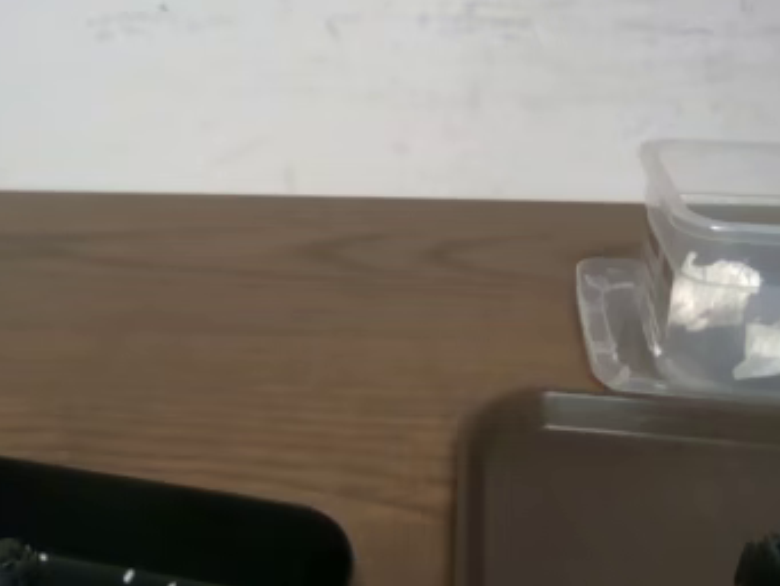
<question>If the gripper moves 100mm in the direction it points, is it still short of the brown tray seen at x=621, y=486, or not?
Options: No | Yes</question>
<answer>Yes</answer>
<question>Find the left/right offset of the brown tray relative to the tips of the gripper.
Options: 106mm left | 106mm right</question>
<answer>106mm right</answer>
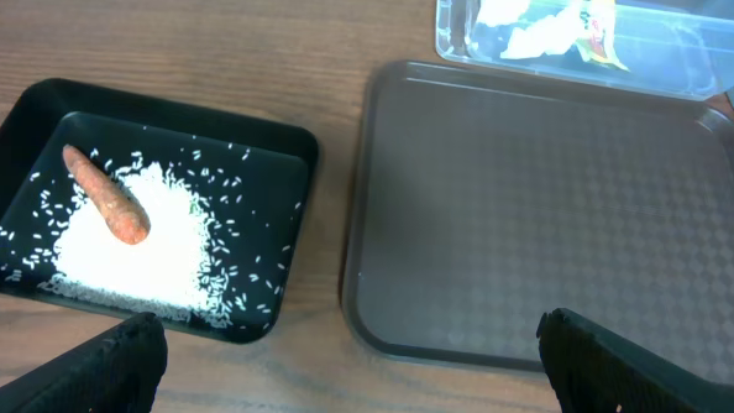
<question>If the gripper moves 300mm in the direction it points, is it still short of the carrot, or not?
Options: Yes | No</question>
<answer>No</answer>
<question>Find the left/right offset of the carrot relative to the tips of the gripper.
Options: 185mm left | 185mm right</question>
<answer>185mm left</answer>
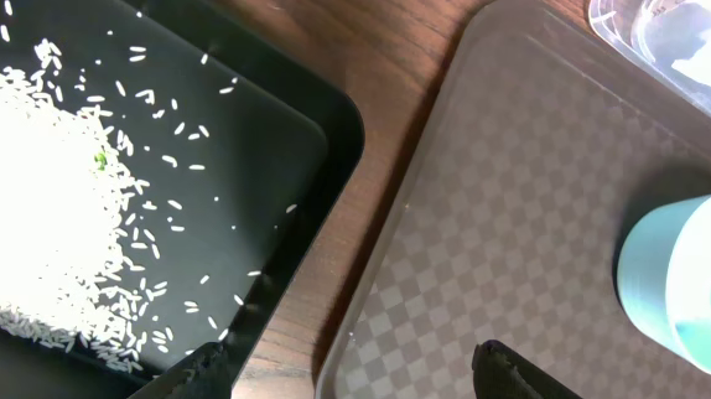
<question>If the gripper moves 200mm in the direction it points, is it still short of the black tray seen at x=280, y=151, or not?
Options: No | Yes</question>
<answer>No</answer>
<question>Find the left/right offset of the black tray relative to the tips of the gripper.
Options: 37mm right | 37mm left</question>
<answer>37mm left</answer>
